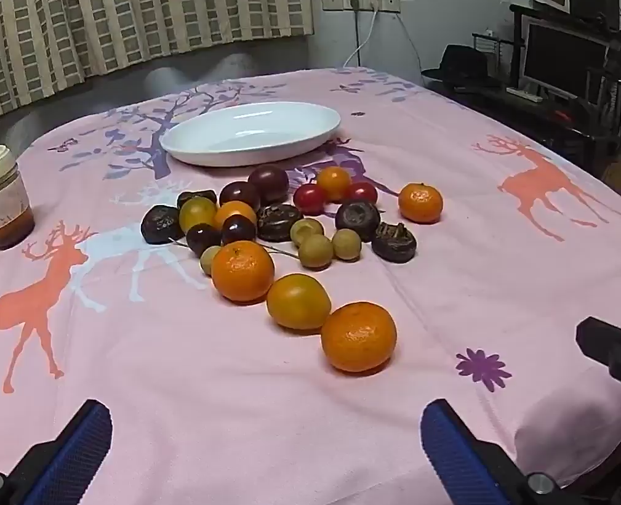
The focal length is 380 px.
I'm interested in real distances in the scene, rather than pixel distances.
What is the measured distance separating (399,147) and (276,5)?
3.046ft

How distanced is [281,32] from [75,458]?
133.2 cm

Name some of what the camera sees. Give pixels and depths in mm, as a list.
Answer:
- empty white oval ceramic dish [252,133]: 567 mm
- pink deer-print tablecloth [209,448]: 165 mm

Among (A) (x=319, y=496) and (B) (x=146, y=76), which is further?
(B) (x=146, y=76)

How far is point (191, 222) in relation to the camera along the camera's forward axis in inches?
12.74

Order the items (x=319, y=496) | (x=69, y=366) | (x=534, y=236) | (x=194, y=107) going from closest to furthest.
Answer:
(x=319, y=496)
(x=69, y=366)
(x=534, y=236)
(x=194, y=107)

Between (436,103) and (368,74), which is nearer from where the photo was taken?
(436,103)

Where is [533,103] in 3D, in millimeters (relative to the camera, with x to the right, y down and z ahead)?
(779, -530, 1074)

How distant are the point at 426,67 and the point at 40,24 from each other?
1.467 metres

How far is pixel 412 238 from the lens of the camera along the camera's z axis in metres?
0.303

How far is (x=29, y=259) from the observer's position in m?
0.332

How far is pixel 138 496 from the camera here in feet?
0.459

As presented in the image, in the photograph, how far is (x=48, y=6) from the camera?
73.7 centimetres

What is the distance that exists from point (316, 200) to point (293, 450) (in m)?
0.244

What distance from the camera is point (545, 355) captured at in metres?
0.200

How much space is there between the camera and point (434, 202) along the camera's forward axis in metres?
0.338

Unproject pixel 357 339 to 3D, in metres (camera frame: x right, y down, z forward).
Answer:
(0.026, 0.047, 0.201)

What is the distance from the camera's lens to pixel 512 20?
4.558ft
